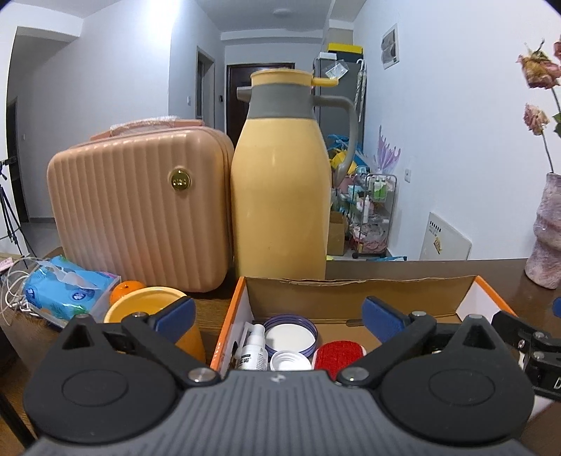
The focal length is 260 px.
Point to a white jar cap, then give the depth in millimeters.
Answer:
(290, 360), 247 millimeters

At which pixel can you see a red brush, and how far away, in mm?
(338,355), 236 mm

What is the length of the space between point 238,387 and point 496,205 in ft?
3.691

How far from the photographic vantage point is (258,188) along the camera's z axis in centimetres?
31.0

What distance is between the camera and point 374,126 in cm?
225.8

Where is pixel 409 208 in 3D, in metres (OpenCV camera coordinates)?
(0.872, -0.173, 1.610)

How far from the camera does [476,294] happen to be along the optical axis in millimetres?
281

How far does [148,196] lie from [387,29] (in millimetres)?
2350

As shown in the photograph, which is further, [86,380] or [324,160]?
[324,160]

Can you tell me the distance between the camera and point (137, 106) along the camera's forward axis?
213.5 cm

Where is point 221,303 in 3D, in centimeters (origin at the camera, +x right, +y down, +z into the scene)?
(-8.5, 10.1, 36.5)

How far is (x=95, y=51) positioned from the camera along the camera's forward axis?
184.1cm

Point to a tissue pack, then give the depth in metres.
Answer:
(67, 288), 0.255 metres

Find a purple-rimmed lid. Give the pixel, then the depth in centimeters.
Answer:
[290,333], 29.6 centimeters

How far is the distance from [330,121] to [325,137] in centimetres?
19.5

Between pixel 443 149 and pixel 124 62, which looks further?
pixel 124 62

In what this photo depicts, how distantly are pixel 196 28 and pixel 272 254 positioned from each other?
3.465m

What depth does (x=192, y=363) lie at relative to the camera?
0.211 ft

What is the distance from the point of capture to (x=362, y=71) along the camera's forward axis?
2336mm

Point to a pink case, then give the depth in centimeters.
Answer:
[140, 210], 31.1 centimeters

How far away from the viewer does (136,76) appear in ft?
6.594

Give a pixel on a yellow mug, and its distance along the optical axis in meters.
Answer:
[136,300], 0.252 meters

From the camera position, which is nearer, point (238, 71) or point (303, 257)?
point (303, 257)
